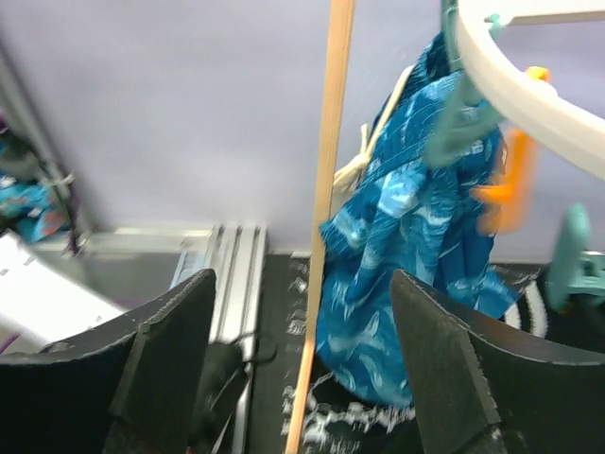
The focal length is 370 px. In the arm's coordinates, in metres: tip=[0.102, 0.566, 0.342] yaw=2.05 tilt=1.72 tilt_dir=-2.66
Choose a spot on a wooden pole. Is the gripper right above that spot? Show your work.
Wooden pole: at (343, 24)
Spot straight below the gripper: below the image
Error right in the image ≈ 0.019 m
Error up in the image ≈ 0.121 m
Image right, in the arm's axes = (cos(yaw), sin(yaw)) = (cos(2.05), sin(2.05)) = (-0.461, 0.887)
Image up, in the arm's axes = (-sin(yaw), cos(yaw)) = (-0.887, -0.461)
Move = error right × image right + error up × image up = 0.019 × (-0.461, 0.887) + 0.121 × (-0.887, -0.461) = (-0.116, -0.039) m
New position = tip + move = (0.102, 0.566) + (-0.116, -0.039) = (-0.014, 0.527) m
Length of the move = √((-0.116)² + (-0.039)²) = 0.122 m
Lined up (within 0.02 m)? 0.122 ≥ 0.02, so no
